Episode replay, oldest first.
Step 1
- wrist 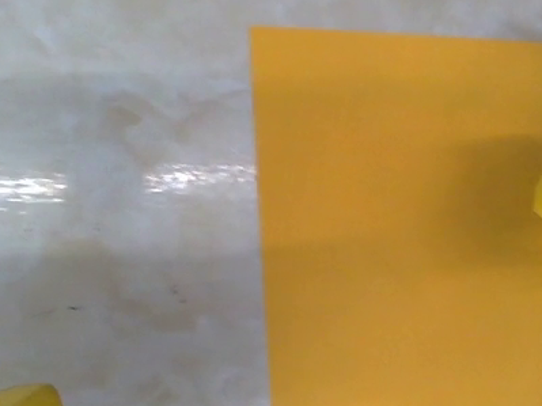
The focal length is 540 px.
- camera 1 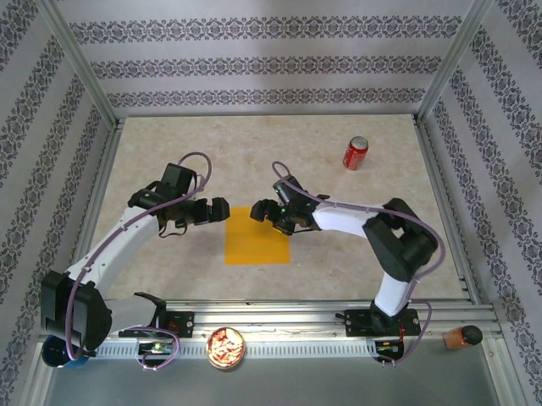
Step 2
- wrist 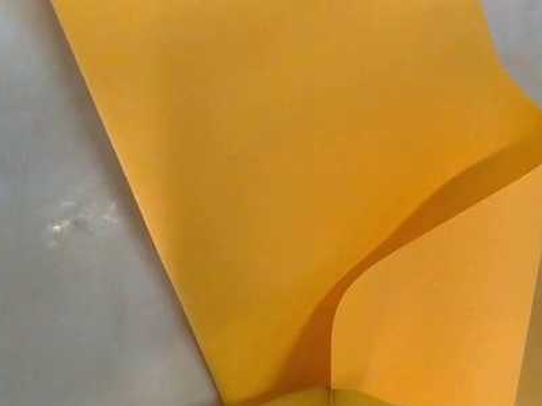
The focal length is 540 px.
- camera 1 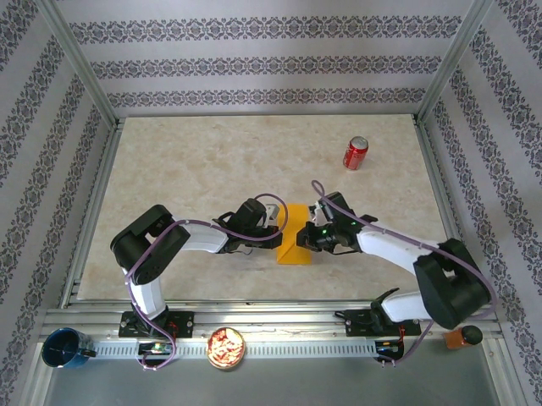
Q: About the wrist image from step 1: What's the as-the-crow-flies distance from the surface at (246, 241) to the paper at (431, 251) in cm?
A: 8.9 cm
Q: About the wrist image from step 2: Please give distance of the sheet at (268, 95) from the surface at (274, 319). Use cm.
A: 3.8 cm
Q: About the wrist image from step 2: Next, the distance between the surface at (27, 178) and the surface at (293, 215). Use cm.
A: 4.1 cm
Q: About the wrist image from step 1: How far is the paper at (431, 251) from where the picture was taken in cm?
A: 24.5 cm
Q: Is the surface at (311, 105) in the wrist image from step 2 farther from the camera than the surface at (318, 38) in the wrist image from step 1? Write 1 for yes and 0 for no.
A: 0
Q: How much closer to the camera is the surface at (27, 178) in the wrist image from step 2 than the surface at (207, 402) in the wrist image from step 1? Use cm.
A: 14.3 cm
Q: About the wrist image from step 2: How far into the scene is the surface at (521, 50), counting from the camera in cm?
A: 13.6 cm
